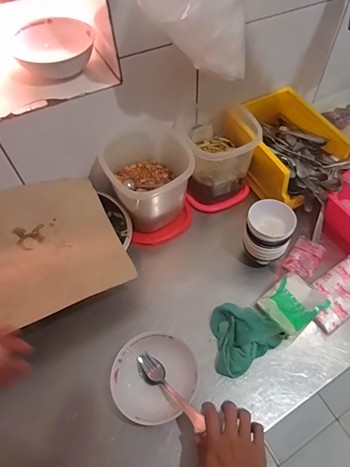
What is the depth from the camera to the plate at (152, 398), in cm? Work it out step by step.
Opposite edges: (153, 331), (153, 426)
Actual span parallel to the image plane ~ 16.9 cm
Apparent span = 426 - 331 = 95 px
Focal length ~ 340 px
Distance = focal length * actual span / apparent span = 340 * 16.9 / 95 = 60.5 cm
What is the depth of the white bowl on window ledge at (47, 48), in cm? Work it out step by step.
Opposite edges: (10, 47), (93, 47)
Actual span parallel to the image plane ~ 15.4 cm
Apparent span = 93 - 10 = 83 px
Distance = focal length * actual span / apparent span = 340 * 15.4 / 83 = 63.1 cm
